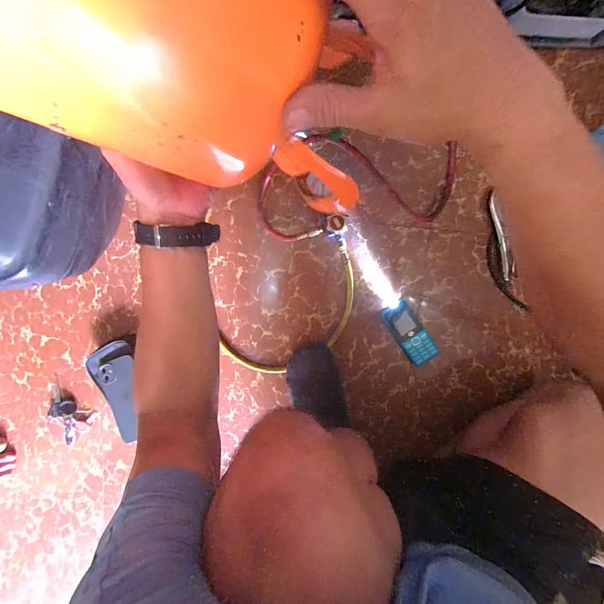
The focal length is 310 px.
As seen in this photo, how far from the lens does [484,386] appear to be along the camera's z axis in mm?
616

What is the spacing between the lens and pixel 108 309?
0.601 meters

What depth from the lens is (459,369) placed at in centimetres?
61.5

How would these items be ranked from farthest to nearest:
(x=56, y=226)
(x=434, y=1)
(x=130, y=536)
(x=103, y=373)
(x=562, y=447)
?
(x=103, y=373) → (x=562, y=447) → (x=56, y=226) → (x=130, y=536) → (x=434, y=1)

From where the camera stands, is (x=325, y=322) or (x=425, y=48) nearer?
(x=425, y=48)

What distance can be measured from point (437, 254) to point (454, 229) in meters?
0.053

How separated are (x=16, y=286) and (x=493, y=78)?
52.7cm

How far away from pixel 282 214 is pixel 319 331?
231 mm

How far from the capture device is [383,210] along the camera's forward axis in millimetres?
577

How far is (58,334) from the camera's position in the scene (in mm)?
609

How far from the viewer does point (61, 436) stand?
25.26 inches

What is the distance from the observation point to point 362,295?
596mm

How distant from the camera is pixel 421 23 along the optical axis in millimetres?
162

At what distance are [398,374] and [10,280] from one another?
0.620m

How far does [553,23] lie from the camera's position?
479 millimetres

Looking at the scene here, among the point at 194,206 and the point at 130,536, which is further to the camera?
the point at 194,206

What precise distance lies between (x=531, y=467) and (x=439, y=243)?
38.9 centimetres

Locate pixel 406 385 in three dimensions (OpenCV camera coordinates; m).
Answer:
(0.210, 0.167, 0.624)

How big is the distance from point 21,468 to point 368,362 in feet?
2.504

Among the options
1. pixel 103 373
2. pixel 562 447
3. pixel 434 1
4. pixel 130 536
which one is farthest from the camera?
pixel 103 373

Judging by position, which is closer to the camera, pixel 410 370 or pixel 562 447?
pixel 562 447

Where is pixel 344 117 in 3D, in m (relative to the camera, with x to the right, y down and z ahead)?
(0.026, -0.113, 0.191)

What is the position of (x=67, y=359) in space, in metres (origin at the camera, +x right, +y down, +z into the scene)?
(-0.464, 0.114, 0.618)
